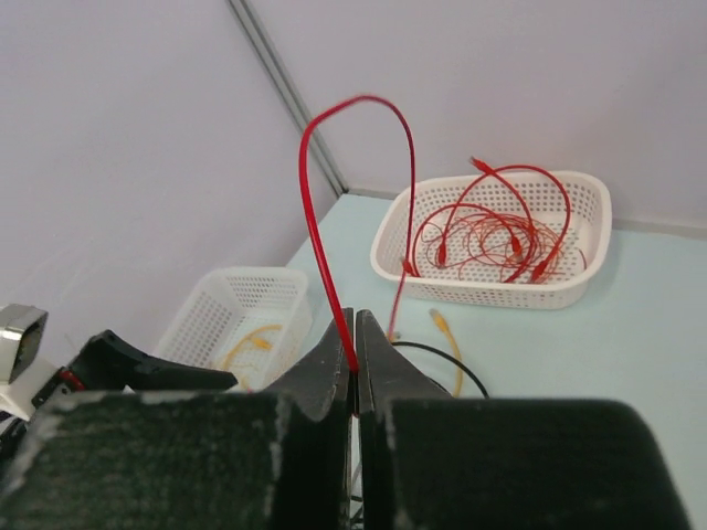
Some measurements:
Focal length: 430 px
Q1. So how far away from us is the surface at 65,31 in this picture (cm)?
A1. around 60.5cm

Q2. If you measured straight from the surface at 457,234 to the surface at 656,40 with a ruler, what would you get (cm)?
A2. around 39.7cm

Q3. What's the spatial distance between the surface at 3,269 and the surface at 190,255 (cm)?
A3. around 28.5cm

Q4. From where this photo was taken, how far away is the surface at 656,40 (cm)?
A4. around 49.0cm

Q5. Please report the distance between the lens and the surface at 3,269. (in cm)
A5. around 61.0cm

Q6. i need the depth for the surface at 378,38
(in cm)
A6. around 68.5cm

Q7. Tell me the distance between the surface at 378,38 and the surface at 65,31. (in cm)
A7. around 45.5cm

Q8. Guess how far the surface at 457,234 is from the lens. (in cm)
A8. around 79.3cm

